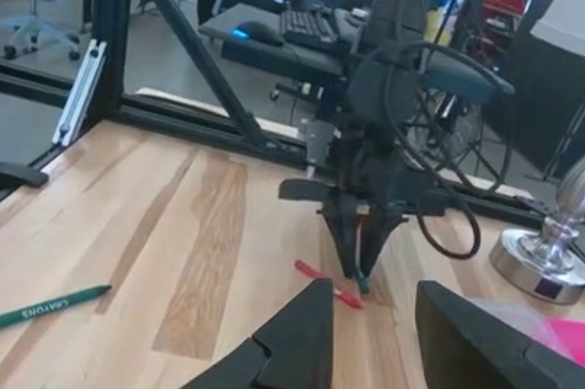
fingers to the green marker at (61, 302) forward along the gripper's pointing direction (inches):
8.7
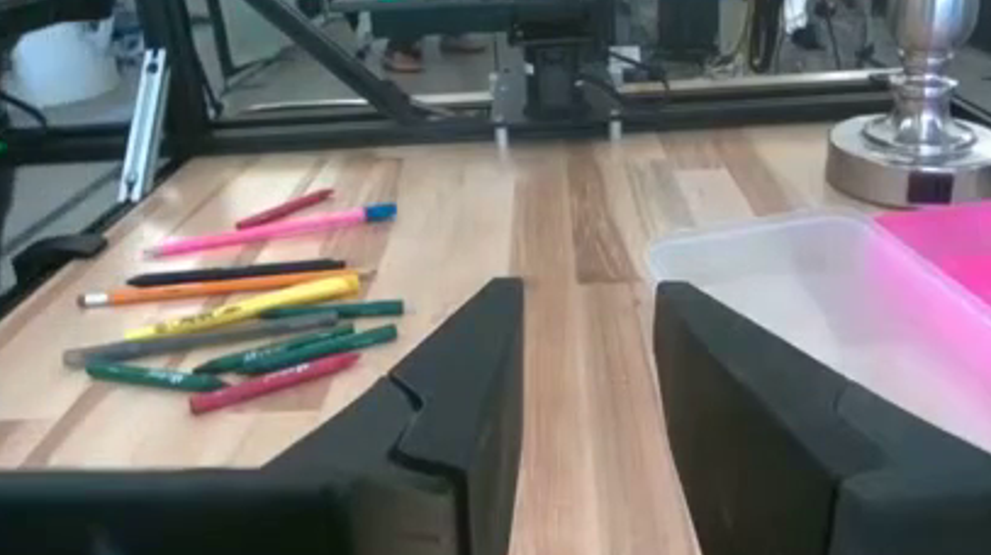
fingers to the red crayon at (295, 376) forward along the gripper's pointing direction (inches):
9.9
